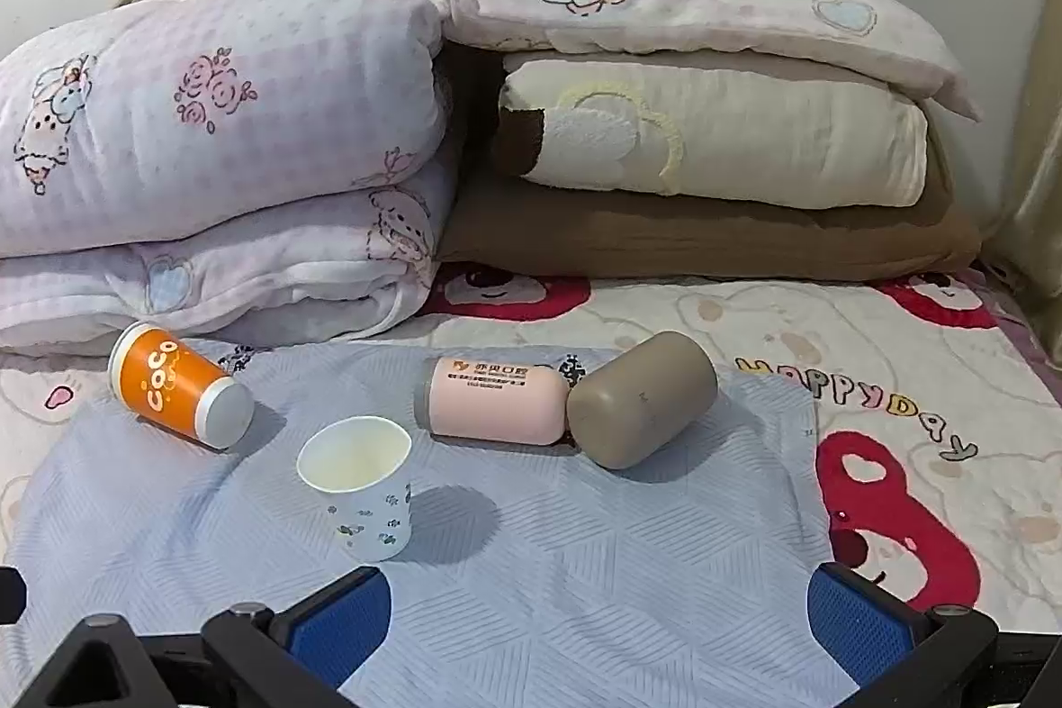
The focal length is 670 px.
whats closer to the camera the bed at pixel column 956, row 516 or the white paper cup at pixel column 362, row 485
white paper cup

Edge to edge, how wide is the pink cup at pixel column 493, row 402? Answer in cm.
6.1

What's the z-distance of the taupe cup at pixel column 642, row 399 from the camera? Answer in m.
0.481

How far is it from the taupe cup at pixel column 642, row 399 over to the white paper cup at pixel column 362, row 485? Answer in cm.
20.5

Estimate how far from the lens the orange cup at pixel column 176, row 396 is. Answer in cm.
47.7

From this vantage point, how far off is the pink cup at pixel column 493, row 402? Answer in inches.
19.6

